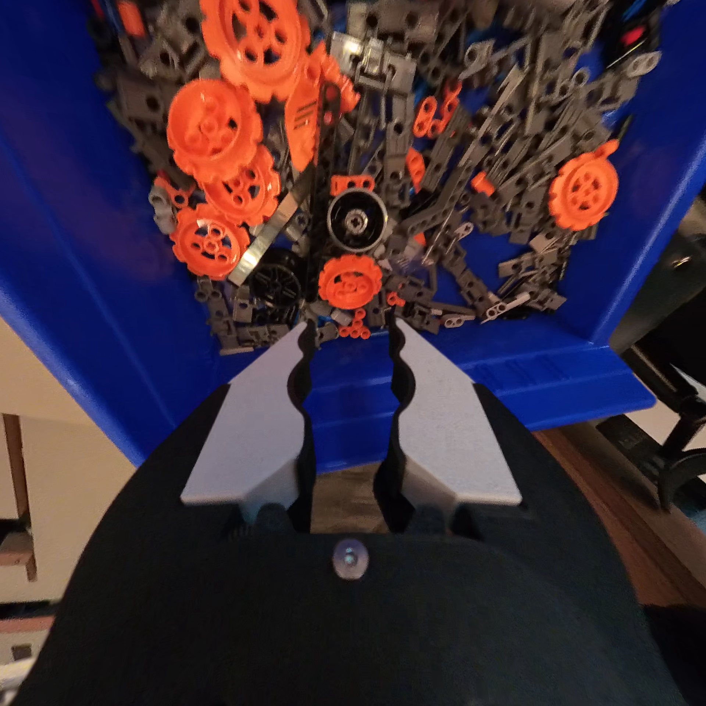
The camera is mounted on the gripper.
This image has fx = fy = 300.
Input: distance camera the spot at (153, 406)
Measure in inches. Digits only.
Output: 5.2
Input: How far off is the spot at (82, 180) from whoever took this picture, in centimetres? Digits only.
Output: 10.2
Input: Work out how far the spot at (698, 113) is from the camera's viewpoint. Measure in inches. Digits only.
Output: 5.6
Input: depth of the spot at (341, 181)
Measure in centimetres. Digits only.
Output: 15.0
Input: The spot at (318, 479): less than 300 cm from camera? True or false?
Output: true
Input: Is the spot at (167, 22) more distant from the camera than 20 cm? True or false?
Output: false
